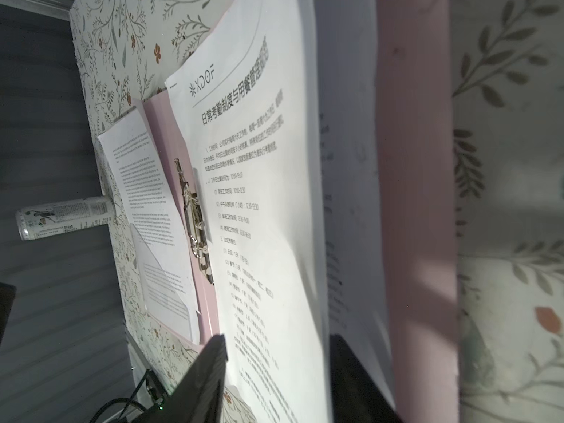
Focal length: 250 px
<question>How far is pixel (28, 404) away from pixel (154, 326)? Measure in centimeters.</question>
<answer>43.5 centimeters</answer>
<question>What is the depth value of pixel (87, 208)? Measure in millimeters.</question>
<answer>480 millimeters</answer>
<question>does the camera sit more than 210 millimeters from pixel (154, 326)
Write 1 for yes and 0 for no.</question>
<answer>1</answer>
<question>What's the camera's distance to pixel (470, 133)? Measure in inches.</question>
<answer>3.9 inches</answer>
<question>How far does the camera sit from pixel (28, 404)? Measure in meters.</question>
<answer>0.577 meters</answer>
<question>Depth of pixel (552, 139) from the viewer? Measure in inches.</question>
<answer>3.3 inches</answer>
